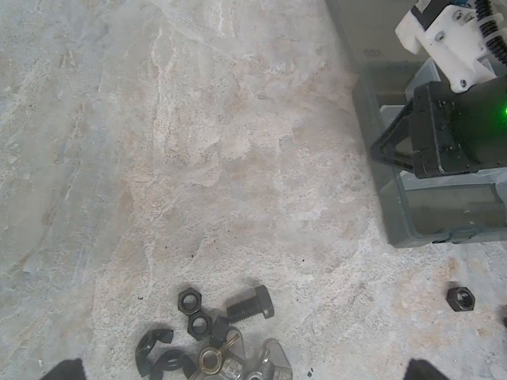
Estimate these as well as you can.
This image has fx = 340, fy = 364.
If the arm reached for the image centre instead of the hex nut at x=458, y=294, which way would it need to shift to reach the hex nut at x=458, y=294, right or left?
right

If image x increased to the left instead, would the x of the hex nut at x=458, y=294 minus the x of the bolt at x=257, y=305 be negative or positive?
negative

